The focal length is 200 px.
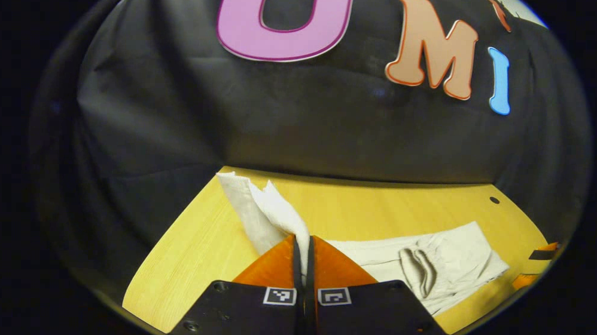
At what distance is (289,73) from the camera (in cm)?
34.6

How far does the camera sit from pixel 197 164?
1.598 feet

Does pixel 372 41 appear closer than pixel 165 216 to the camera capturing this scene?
Yes

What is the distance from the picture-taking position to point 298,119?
0.414 meters

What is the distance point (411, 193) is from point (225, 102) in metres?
0.572

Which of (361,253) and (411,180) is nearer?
(361,253)

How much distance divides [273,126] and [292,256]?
0.366m

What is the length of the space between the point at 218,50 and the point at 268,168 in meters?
0.363

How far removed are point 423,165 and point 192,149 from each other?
0.652 m

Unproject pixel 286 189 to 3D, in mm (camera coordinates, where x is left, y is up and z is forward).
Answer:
(30, -65, 487)

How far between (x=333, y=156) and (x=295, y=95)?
195 millimetres

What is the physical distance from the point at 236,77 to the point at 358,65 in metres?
0.259

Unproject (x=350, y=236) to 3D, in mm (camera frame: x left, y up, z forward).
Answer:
(-101, -156, 346)

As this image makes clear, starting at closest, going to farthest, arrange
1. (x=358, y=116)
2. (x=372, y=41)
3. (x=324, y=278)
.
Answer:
1. (x=324, y=278)
2. (x=372, y=41)
3. (x=358, y=116)

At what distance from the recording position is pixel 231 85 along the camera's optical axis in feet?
1.193

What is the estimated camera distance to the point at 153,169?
43.1 centimetres

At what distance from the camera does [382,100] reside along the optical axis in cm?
36.7

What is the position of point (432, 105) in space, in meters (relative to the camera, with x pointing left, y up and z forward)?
(-0.327, 0.165, 0.361)

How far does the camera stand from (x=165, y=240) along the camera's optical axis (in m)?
0.279

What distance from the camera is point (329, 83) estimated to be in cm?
35.4

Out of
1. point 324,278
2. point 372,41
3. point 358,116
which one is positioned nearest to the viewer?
point 324,278

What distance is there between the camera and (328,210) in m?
0.421
